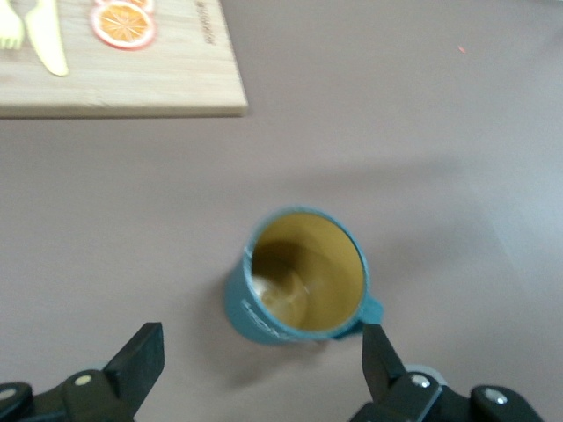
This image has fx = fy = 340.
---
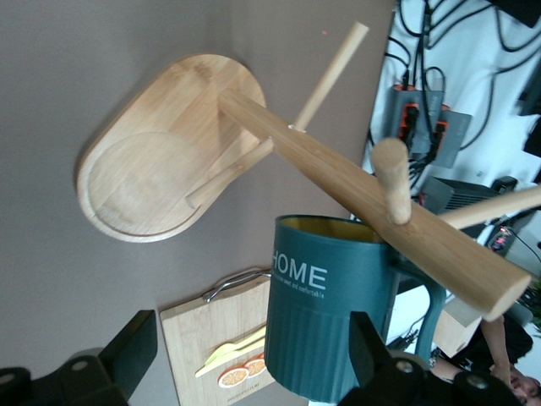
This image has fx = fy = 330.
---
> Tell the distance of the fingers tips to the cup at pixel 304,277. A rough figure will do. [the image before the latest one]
Around 14 centimetres to the cup at pixel 304,277.
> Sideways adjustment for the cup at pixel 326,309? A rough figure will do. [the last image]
Looks like 4 centimetres to the right.
